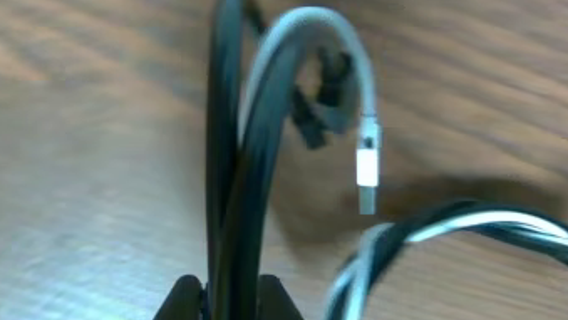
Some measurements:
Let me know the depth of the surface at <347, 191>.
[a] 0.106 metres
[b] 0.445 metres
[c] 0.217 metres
[c] 0.217 metres
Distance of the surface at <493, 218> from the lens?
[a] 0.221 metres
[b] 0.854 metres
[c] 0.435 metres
[a] 0.221 metres
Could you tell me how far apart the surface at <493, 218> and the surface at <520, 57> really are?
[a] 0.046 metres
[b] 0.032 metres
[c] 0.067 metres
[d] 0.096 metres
[c] 0.067 metres
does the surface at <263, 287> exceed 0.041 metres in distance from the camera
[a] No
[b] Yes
[b] Yes
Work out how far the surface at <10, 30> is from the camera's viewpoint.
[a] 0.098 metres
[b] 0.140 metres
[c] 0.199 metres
[c] 0.199 metres
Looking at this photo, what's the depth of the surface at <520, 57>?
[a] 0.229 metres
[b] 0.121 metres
[a] 0.229 metres
